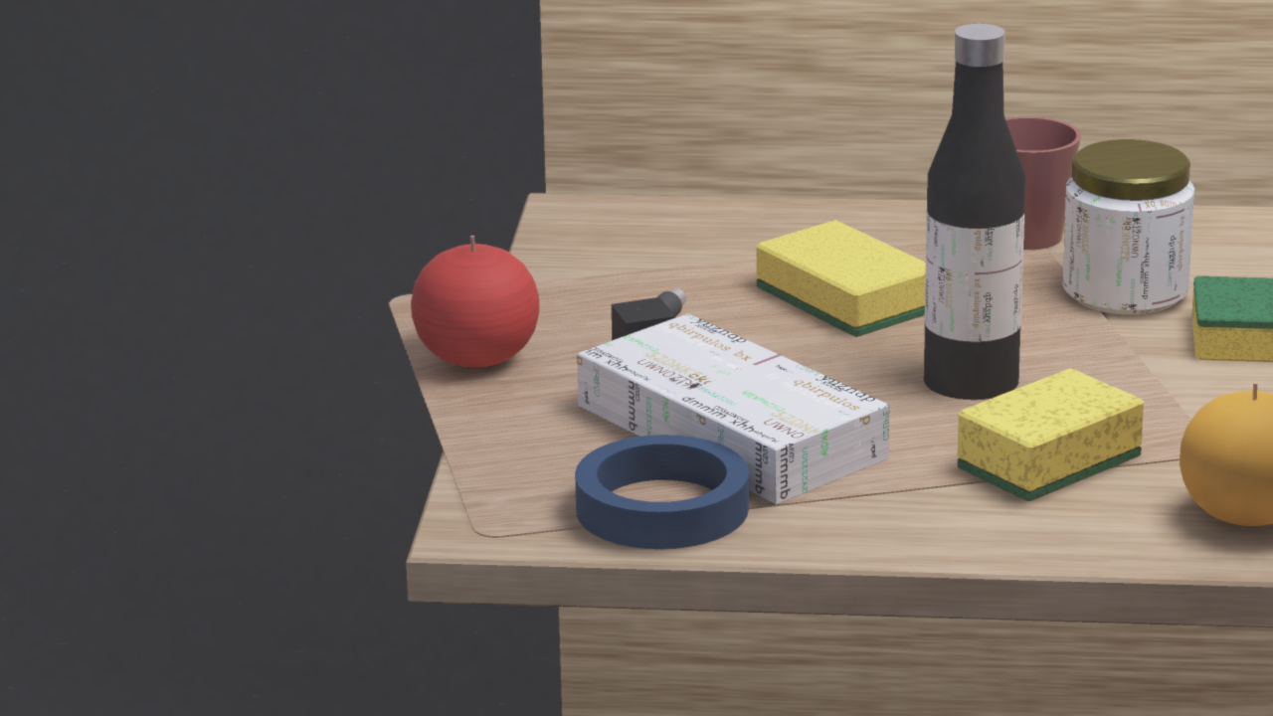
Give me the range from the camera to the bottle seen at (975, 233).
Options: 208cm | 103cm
208cm

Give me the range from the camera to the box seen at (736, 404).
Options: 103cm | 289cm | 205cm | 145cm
205cm

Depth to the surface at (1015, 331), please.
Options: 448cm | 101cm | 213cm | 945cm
213cm

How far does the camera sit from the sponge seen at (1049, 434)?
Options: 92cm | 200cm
200cm

